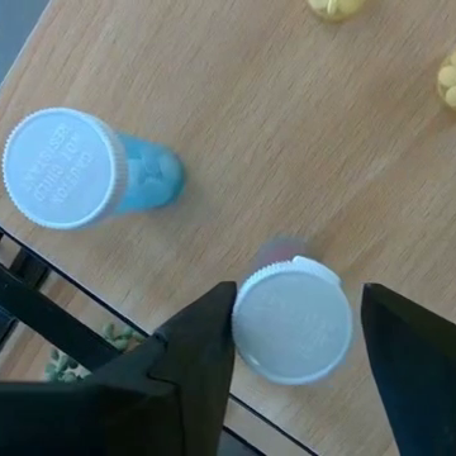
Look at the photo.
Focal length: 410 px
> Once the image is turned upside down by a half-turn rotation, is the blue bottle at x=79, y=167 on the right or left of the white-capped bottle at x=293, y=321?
Right.
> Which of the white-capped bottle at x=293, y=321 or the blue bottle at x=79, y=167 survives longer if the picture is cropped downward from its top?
The white-capped bottle.
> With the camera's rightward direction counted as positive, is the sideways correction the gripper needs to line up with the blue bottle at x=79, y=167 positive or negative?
Negative.
